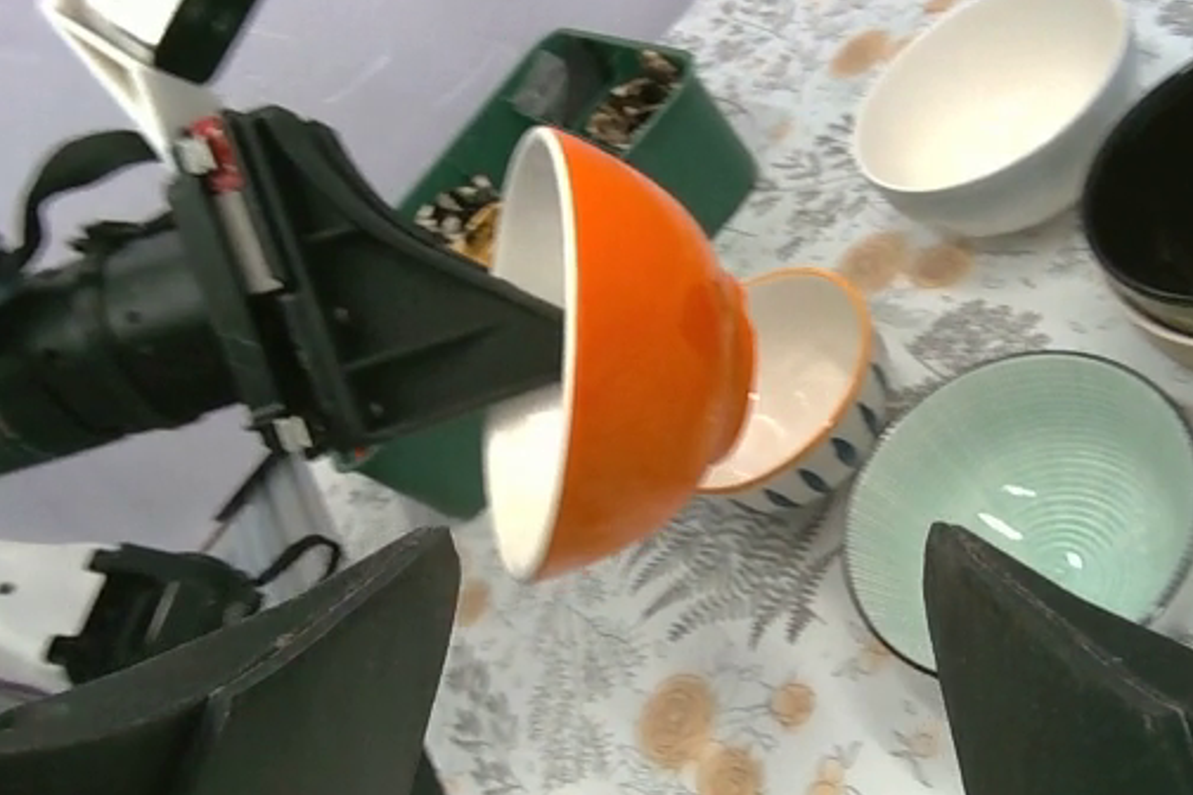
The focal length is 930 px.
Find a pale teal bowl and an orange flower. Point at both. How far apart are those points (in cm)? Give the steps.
Pale teal bowl: pixel (1052, 453), depth ≈ 31.0 cm
Orange flower: pixel (678, 713), depth ≈ 39.1 cm
Difference across the image ≈ 16.9 cm
Depth difference = 39.1 - 31.0 = 8.1 cm
Distance = √(difference across the image² + depth difference²) = √(16.9² + 8.1²) = 18.7 cm
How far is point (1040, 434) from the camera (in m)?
0.31
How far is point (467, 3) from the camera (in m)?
0.71
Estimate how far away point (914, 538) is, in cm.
31.8
